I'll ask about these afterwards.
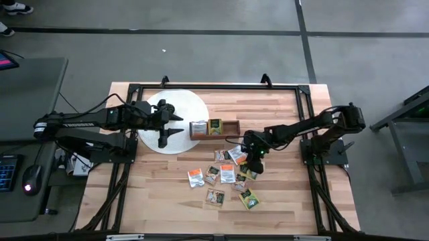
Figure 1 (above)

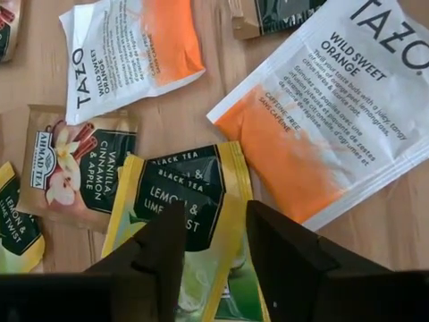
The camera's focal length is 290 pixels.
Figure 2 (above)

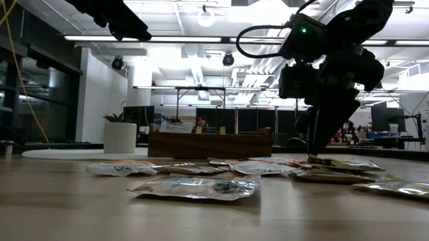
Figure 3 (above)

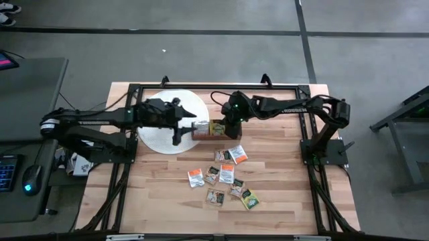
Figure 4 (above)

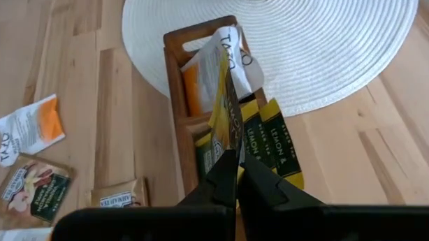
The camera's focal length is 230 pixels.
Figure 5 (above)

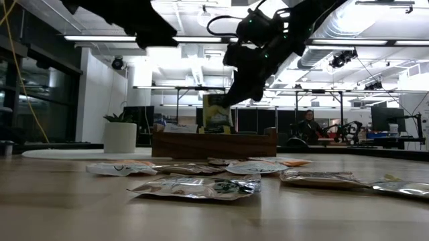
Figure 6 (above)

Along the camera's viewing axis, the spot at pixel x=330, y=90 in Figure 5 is 22.9 centimetres out.
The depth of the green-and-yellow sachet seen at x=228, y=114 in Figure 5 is 11.5 centimetres.
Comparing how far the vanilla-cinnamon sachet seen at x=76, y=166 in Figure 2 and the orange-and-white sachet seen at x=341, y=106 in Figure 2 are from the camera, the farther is the vanilla-cinnamon sachet.
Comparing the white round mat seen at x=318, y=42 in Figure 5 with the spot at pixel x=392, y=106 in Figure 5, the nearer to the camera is the spot at pixel x=392, y=106 in Figure 5.
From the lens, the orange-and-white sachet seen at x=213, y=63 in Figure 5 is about 19.6 centimetres away.
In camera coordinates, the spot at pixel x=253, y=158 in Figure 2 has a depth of 12.0 centimetres.
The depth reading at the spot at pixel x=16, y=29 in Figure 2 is 17.6 centimetres.
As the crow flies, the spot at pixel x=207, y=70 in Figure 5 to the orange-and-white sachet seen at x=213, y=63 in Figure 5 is 0.9 centimetres.
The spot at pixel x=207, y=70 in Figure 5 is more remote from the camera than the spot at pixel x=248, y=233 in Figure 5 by 12.2 centimetres.
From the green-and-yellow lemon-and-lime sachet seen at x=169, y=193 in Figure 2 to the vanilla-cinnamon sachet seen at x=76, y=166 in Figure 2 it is 6.1 centimetres.
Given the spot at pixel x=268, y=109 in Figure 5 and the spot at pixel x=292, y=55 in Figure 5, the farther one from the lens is the spot at pixel x=292, y=55 in Figure 5.
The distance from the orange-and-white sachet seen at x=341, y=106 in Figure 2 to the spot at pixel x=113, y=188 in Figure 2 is 11.0 centimetres.
